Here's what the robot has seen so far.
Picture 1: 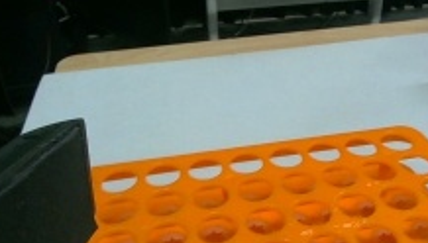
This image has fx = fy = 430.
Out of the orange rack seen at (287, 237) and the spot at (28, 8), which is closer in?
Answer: The orange rack seen at (287, 237).
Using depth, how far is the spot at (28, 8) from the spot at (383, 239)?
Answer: 142.8 cm.
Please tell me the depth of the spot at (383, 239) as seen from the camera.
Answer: 18.5 cm.
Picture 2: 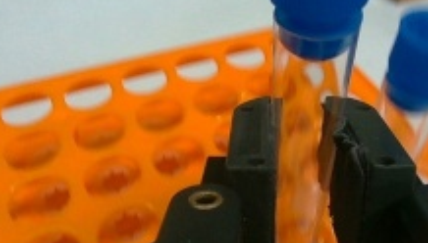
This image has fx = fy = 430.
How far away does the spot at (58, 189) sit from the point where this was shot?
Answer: 14.4 cm.
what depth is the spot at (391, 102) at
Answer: 8.1 cm.
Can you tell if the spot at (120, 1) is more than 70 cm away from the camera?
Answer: No.
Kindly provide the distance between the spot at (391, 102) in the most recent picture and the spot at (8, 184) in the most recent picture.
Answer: 12.0 cm.
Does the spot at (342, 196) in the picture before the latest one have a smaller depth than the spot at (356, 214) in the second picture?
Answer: No.
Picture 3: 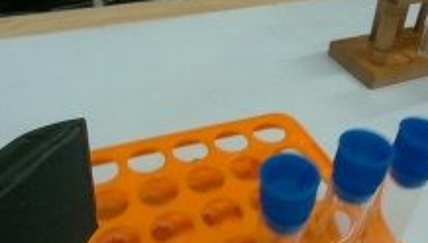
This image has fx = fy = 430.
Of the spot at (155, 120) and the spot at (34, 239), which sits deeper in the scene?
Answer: The spot at (155, 120).
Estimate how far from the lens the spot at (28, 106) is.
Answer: 33.2 cm.
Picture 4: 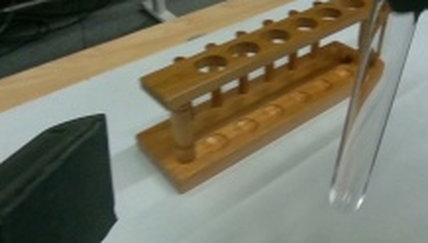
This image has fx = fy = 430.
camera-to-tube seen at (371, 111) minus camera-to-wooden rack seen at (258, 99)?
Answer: -24.5 cm.
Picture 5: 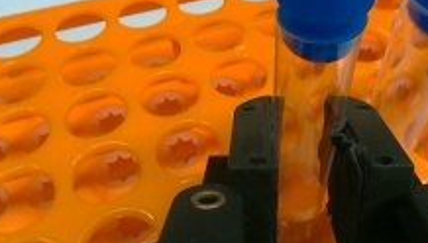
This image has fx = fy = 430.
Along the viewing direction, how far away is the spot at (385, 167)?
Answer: 7.1 cm.
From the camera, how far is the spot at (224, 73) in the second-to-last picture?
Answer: 28.5 cm.
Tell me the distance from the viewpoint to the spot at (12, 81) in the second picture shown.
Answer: 25.8 cm.
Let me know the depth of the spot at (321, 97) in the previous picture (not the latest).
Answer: 37.4 cm.
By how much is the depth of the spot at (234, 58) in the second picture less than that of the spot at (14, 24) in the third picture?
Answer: 28.1 cm.
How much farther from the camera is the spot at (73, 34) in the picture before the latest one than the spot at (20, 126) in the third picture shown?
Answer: 160.0 cm.
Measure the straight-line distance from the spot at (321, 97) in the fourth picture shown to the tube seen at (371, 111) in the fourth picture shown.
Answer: 24.5 cm.
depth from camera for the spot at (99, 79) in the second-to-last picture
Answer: 44.8 cm.
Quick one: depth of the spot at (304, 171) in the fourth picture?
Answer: 32.6 cm.
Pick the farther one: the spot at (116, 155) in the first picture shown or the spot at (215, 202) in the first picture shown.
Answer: The spot at (116, 155) in the first picture shown.
